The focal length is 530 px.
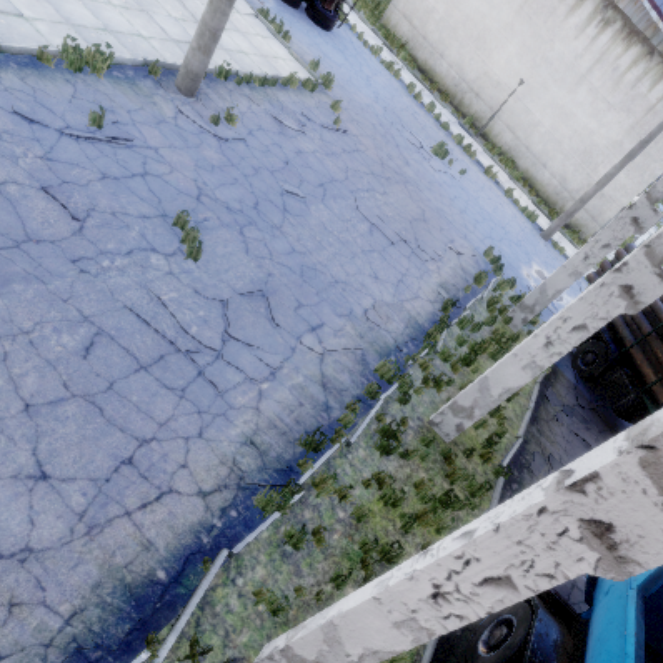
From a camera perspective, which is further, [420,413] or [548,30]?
[548,30]

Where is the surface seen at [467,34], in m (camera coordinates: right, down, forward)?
(7.18, -15.09, 29.69)

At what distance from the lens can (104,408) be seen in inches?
270

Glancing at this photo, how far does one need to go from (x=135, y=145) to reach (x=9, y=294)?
4.84 m

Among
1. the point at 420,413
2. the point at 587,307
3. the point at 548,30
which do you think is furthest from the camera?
the point at 548,30

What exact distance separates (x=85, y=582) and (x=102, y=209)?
20.0ft

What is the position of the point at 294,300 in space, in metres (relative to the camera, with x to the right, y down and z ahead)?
(-0.69, -0.53, 10.68)

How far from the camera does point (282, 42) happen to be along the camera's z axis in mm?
20036

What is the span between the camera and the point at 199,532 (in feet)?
20.9

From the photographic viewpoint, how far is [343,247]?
13.3 meters

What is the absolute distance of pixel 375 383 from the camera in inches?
394

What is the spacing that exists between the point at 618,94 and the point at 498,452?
77.3 feet

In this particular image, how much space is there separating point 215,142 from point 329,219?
3.01 meters

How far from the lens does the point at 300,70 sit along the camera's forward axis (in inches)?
768

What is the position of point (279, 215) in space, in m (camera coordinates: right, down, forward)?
(-1.11, -2.47, 12.46)

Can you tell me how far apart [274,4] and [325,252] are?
14.5 metres

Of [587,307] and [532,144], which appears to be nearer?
[587,307]

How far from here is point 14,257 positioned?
303 inches

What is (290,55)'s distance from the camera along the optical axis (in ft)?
65.2

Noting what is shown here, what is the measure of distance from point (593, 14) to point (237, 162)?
75.2 ft

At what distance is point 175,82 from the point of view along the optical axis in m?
13.4

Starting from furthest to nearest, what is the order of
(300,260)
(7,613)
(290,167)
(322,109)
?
(322,109), (290,167), (300,260), (7,613)
